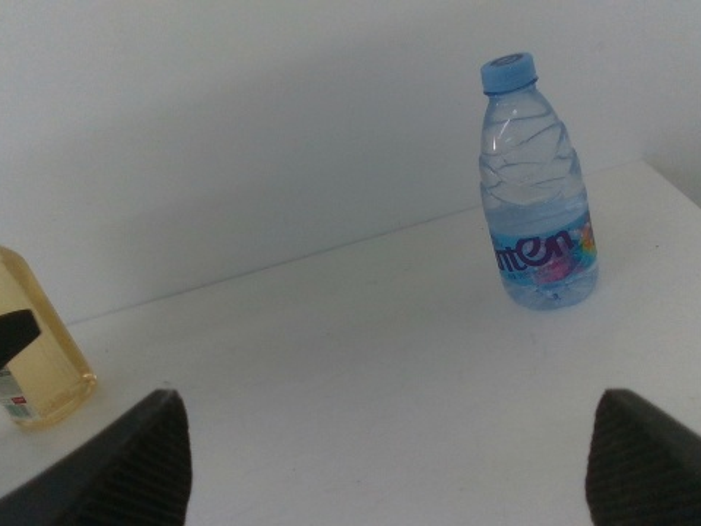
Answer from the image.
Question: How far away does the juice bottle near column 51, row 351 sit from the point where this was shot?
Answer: About 0.516 m

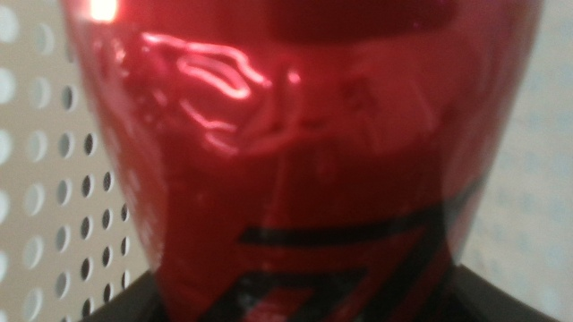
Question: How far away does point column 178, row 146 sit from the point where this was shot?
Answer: About 0.212 m

